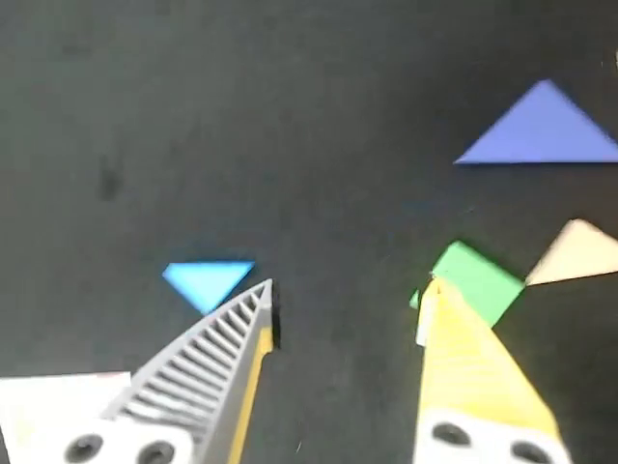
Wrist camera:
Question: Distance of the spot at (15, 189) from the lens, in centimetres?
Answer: Around 25.6 centimetres.

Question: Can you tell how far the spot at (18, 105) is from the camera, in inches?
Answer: Around 9.8 inches.

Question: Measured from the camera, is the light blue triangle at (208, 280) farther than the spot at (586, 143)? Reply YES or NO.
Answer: YES.

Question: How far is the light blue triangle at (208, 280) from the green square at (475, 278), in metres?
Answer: Around 0.131 metres.

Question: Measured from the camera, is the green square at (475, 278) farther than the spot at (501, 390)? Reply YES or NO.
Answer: YES.

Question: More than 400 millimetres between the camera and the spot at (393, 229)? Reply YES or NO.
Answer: NO.

